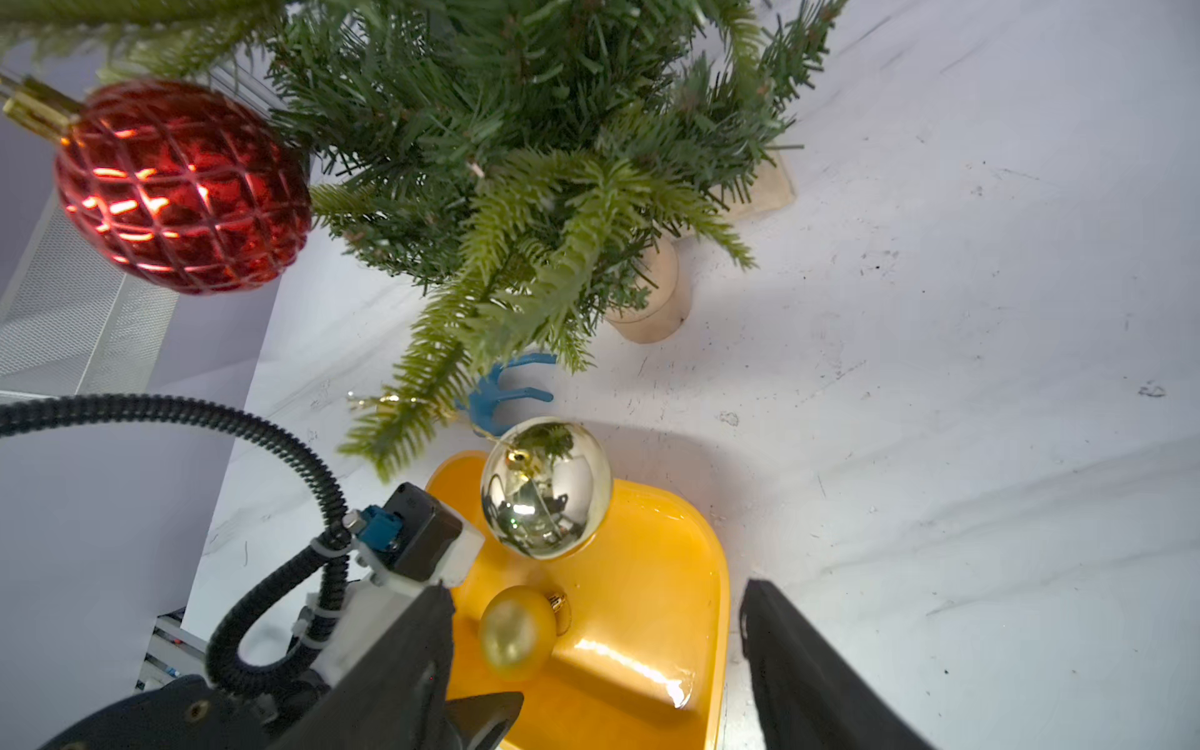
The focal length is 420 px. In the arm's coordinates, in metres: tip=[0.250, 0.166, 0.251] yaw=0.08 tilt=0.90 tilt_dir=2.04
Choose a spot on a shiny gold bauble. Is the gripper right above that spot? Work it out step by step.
Shiny gold bauble: at (547, 475)
Where the gripper would land: (743, 554)
Error right in the picture ≈ -0.055 m
Error up in the picture ≈ 0.037 m
Picture right, in the arm's axes = (cos(yaw), sin(yaw)) = (cos(0.08), sin(0.08)) = (0.997, 0.080)
Picture up, in the arm's axes = (-sin(yaw), cos(yaw)) = (-0.080, 0.997)
Move = error right · picture right + error up · picture up = -0.055 · (0.997, 0.080) + 0.037 · (-0.080, 0.997) = (-0.058, 0.032) m
Goal = tip + move = (0.250, 0.166) + (-0.058, 0.032) = (0.192, 0.198) m
Length of the move = √((-0.058)² + 0.032²) = 0.066 m
Lined up (within 0.02 m)? 0.066 ≥ 0.02, so no
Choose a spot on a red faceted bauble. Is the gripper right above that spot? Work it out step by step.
Red faceted bauble: at (177, 175)
Where the gripper would land: (743, 554)
Error right in the picture ≈ -0.101 m
Error up in the picture ≈ 0.102 m
Picture right, in the arm's axes = (cos(yaw), sin(yaw)) = (cos(0.08), sin(0.08)) = (0.997, 0.080)
Picture up, in the arm's axes = (-sin(yaw), cos(yaw)) = (-0.080, 0.997)
Move = error right · picture right + error up · picture up = -0.101 · (0.997, 0.080) + 0.102 · (-0.080, 0.997) = (-0.109, 0.094) m
Goal = tip + move = (0.250, 0.166) + (-0.109, 0.094) = (0.141, 0.260) m
Length of the move = √((-0.109)² + 0.094²) = 0.144 m
Lined up (within 0.02 m)? 0.144 ≥ 0.02, so no
